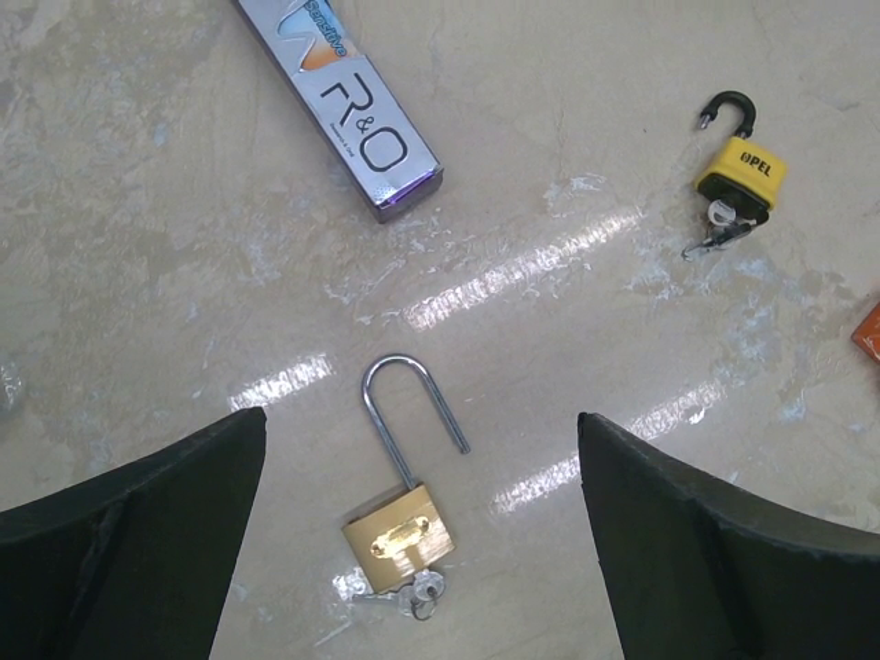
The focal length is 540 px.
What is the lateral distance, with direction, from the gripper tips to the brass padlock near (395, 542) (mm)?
Laterally, the brass padlock near (395, 542) lies away from the gripper tips by 24 mm left.
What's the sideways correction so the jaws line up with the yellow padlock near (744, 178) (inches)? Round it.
Laterally, the yellow padlock near (744, 178) lies away from the gripper tips by 8 in right.
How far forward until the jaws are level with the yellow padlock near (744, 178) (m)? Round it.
The yellow padlock near (744, 178) lies ahead of the gripper tips, along the gripper axis, by 0.22 m.
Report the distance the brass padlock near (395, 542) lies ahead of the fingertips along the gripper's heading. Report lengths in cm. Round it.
Projected onto the approach axis, the distance from the fingertips to the brass padlock near (395, 542) comes to 4 cm.
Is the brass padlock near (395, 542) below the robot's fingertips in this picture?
Yes.
